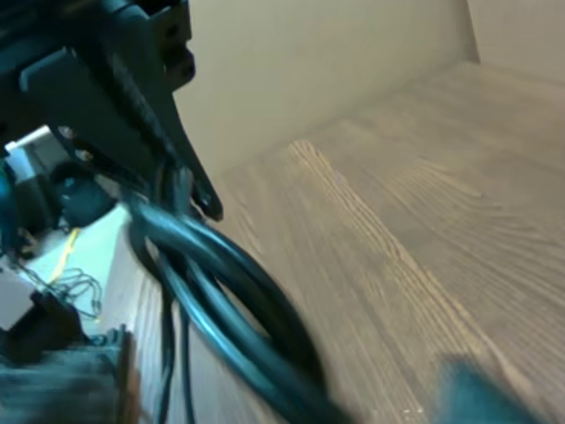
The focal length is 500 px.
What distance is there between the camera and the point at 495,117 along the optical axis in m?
0.77

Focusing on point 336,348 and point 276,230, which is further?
point 276,230

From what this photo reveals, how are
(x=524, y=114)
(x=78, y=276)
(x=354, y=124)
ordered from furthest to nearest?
1. (x=78, y=276)
2. (x=354, y=124)
3. (x=524, y=114)

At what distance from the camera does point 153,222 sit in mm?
148

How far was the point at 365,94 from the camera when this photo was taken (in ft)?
3.39

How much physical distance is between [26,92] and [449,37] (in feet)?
3.31

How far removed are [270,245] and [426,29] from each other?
1.953ft

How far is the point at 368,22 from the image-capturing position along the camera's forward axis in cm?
96.8

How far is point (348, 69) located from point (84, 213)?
3475mm

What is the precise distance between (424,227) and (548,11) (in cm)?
41.6

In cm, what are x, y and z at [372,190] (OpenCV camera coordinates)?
(13.2, -3.2, 72.9)

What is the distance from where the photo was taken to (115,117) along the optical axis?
0.551 feet

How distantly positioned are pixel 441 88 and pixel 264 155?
1.231 ft

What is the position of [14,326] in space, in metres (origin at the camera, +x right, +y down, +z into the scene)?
(-0.237, 0.101, 0.440)

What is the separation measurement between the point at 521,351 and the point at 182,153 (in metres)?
0.36

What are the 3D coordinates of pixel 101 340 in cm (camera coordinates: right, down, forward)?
(-22.8, 16.2, 63.0)

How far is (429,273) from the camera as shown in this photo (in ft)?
1.76

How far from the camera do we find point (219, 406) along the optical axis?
1.618 feet

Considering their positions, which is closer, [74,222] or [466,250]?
[466,250]

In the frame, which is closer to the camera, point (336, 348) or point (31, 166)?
point (336, 348)

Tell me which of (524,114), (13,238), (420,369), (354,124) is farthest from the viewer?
(13,238)

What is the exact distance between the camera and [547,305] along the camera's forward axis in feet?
1.44

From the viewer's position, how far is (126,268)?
2.736ft
